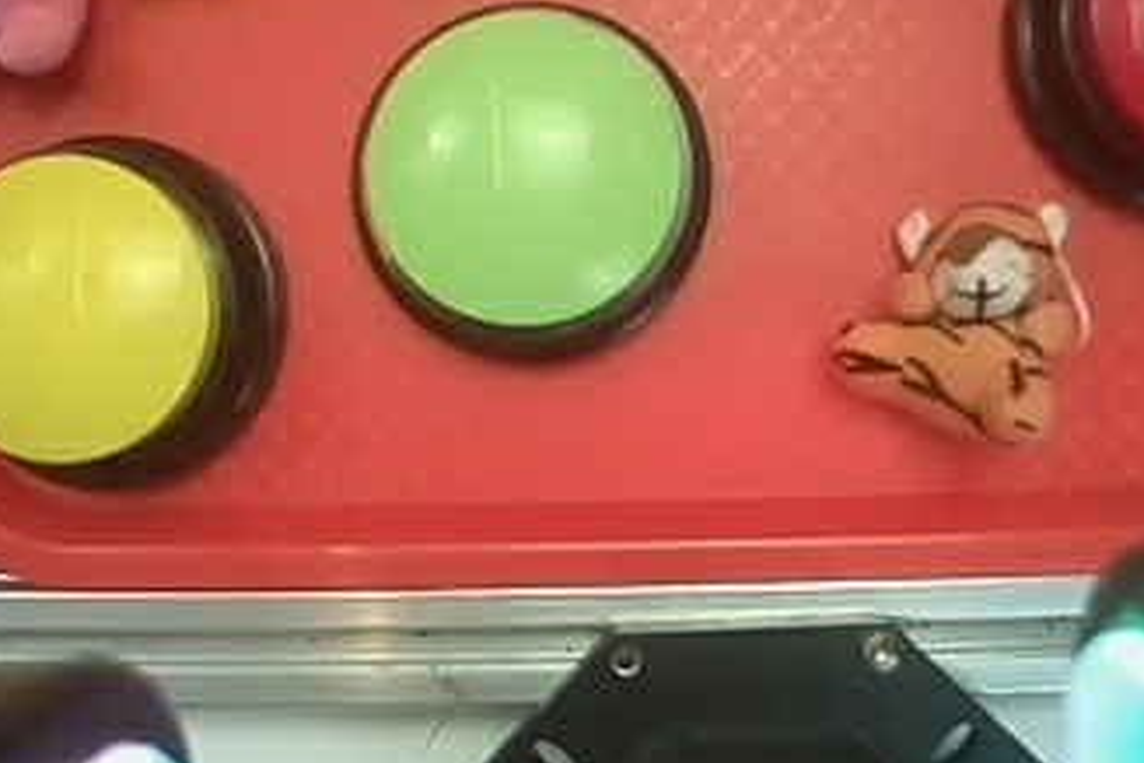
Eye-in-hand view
If a vertical crop line were drawn between the tiger and the green button @ (x=530, y=173), which side, left or right, should you keep to retain the tiger?
[a] left
[b] right
Answer:
b
Looking from the camera, on which side of the tiger would you find the green button @ (x=530, y=173), right or left?
[a] left
[b] right
Answer:
a
